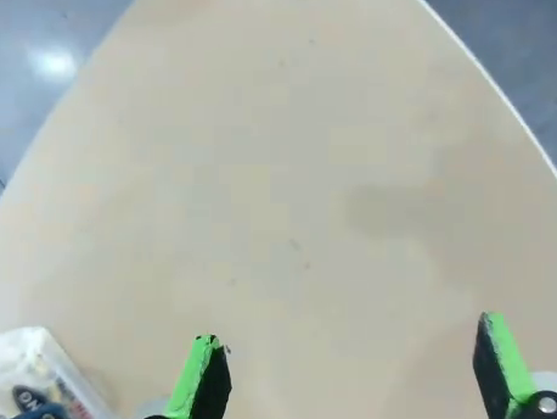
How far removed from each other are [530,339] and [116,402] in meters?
0.491

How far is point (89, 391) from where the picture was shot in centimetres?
50.5

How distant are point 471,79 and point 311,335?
0.939 ft

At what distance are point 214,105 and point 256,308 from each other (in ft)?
0.676

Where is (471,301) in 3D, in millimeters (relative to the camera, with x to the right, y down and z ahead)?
(181, 84, 379)

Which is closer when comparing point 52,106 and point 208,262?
point 208,262

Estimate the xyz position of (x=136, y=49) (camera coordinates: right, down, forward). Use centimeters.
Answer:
(-14.9, -17.1, 42.9)

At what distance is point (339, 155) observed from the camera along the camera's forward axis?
39.5 centimetres

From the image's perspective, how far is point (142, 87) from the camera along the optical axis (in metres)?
0.433

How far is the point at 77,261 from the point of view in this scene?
48.4 centimetres

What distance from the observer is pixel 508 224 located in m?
0.363

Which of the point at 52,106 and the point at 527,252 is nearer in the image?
the point at 527,252

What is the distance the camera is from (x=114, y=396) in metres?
0.500

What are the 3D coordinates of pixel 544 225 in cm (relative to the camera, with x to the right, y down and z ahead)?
(24.4, 1.2, 35.3)

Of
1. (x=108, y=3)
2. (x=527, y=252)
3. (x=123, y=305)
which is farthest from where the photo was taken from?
(x=108, y=3)

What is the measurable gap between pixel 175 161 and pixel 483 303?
33.2 centimetres

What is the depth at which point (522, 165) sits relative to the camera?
353 mm

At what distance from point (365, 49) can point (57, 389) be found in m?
0.548

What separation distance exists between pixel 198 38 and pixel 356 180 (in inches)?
8.23

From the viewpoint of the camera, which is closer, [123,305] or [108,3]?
[123,305]

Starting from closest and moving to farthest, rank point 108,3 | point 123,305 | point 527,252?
point 527,252 < point 123,305 < point 108,3

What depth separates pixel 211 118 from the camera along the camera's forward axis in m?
0.420

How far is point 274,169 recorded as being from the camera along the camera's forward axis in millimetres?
412
